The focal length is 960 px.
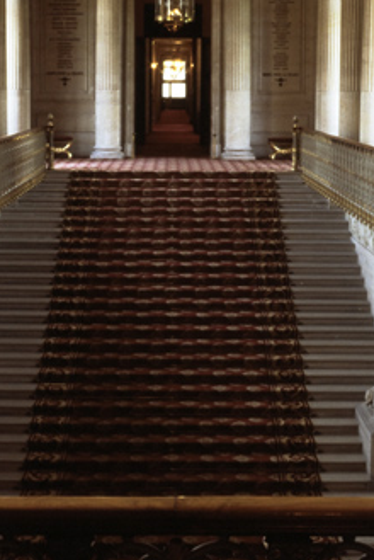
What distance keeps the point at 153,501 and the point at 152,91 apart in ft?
111

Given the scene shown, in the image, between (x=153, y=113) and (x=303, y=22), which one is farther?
(x=153, y=113)

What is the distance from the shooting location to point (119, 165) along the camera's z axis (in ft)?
71.5

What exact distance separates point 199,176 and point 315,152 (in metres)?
2.45

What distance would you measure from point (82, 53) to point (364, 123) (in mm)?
8388

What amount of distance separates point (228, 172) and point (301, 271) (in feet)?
15.5

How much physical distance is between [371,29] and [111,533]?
17454 mm

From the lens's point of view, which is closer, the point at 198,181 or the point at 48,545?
the point at 48,545

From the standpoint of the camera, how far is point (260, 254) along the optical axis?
14.8 meters

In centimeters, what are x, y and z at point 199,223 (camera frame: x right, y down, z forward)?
(21, -92, 1560)

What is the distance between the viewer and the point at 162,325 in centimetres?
1309

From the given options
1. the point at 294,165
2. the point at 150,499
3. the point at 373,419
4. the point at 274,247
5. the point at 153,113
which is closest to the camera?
the point at 150,499

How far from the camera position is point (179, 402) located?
38.6ft

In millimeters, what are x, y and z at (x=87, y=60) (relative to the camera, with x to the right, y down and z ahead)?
(-2514, -5533, 23821)

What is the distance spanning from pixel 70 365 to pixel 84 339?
47 centimetres

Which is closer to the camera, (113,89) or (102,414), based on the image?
(102,414)

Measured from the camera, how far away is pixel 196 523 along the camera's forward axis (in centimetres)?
215

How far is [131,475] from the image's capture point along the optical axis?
10.6m

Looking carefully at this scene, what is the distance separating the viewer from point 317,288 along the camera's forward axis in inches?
557

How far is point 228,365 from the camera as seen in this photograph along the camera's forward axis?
12.5 metres

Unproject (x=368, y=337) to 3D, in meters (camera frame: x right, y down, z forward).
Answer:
(2.48, 0.78, 13.21)

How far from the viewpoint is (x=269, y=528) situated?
86.1 inches

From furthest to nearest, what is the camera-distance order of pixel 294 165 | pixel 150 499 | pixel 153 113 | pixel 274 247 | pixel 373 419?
pixel 153 113 → pixel 294 165 → pixel 274 247 → pixel 373 419 → pixel 150 499
